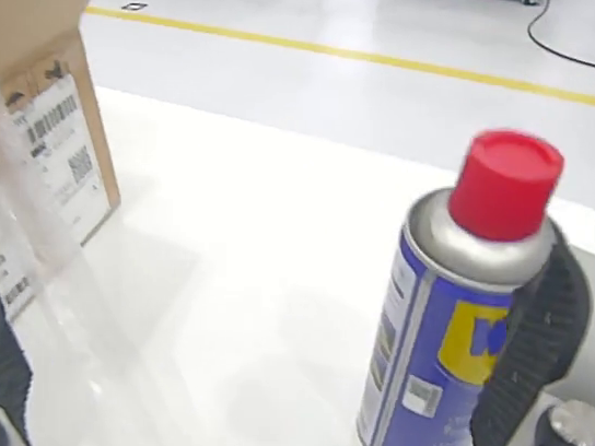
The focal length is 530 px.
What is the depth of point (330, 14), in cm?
284.8
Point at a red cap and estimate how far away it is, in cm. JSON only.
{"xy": [512, 171], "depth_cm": 17.5}
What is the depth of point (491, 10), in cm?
287.2
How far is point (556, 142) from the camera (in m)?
1.82
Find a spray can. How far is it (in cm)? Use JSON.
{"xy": [478, 239], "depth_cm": 19.1}
